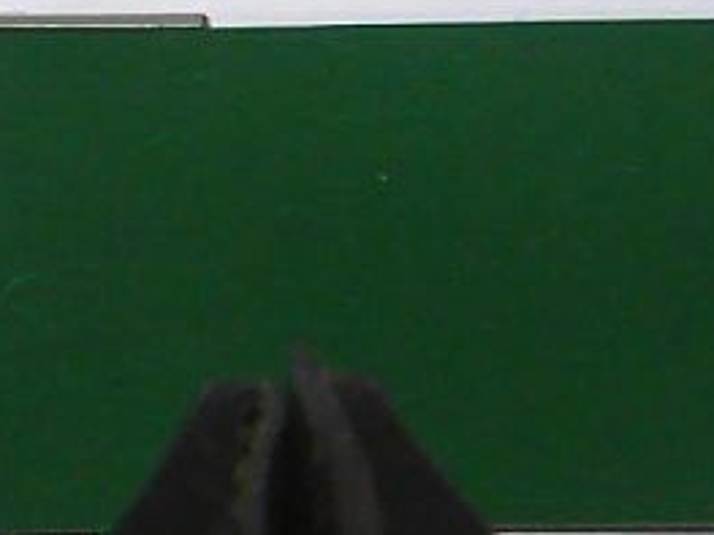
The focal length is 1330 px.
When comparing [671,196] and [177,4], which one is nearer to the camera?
[671,196]

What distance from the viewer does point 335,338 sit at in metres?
0.314

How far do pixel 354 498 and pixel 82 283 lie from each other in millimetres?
239

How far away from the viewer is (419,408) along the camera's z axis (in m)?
0.305

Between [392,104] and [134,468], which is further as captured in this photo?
[392,104]

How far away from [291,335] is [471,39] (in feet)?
0.356

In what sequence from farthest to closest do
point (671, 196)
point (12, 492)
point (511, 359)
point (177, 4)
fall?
point (177, 4) > point (671, 196) > point (511, 359) > point (12, 492)

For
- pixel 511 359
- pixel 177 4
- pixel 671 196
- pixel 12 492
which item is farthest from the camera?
pixel 177 4

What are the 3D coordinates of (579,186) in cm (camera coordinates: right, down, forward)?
(5.7, -2.1, 34.3)

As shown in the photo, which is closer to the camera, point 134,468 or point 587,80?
point 134,468

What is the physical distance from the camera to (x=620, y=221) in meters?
0.337

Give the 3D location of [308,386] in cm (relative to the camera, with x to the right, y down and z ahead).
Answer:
(-0.4, 1.0, 11.0)

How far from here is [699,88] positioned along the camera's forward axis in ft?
1.194

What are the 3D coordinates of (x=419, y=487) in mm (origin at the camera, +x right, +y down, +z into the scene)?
(4, 15, 92)

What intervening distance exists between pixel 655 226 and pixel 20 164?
6.37 inches

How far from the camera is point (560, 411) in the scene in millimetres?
306

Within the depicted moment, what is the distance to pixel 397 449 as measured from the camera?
100mm

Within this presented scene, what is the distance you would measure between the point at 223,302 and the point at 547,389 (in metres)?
0.078

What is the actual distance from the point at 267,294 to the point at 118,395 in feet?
0.143

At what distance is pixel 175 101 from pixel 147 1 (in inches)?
4.97

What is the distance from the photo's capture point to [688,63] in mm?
369

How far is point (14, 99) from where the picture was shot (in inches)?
13.79

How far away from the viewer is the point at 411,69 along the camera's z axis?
0.363 metres
